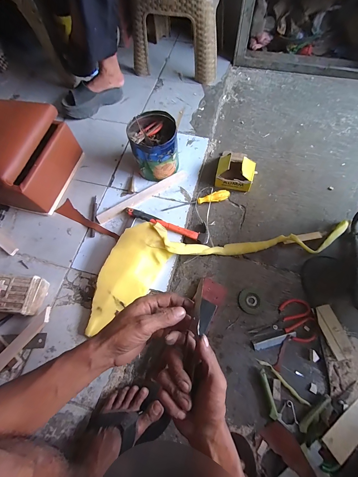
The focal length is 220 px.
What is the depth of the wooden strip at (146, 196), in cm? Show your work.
Edge pixels: (97, 221), (186, 172)
True span parallel to the image plane ≈ 33.8 cm
Span in pixels = sqrt((186 - 97)^2 + (221 - 172)^2) = 102 px
Distance from the camera = focal length * true span / span in pixels = 220 * 33.8 / 102 = 72.9 cm
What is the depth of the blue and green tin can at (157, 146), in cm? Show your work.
Edge pixels: (152, 110), (152, 181)
True span parallel to the image plane ≈ 23.0 cm
Span in pixels = 181 - 110 = 71 px
Distance from the camera = focal length * true span / span in pixels = 220 * 23.0 / 71 = 71.3 cm
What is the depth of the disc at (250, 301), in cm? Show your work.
Edge pixels: (249, 289), (249, 314)
True span parallel to the image plane ≈ 6.8 cm
Span in pixels = 314 - 289 = 25 px
Distance from the camera = focal length * true span / span in pixels = 220 * 6.8 / 25 = 59.8 cm
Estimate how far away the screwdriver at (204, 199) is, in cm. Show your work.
Edge pixels: (162, 209), (230, 196)
True span parallel to the image plane ≈ 22.4 cm
Span in pixels = sqrt((230 - 162)^2 + (209 - 196)^2) = 69 px
Distance from the camera = focal length * true span / span in pixels = 220 * 22.4 / 69 = 71.4 cm
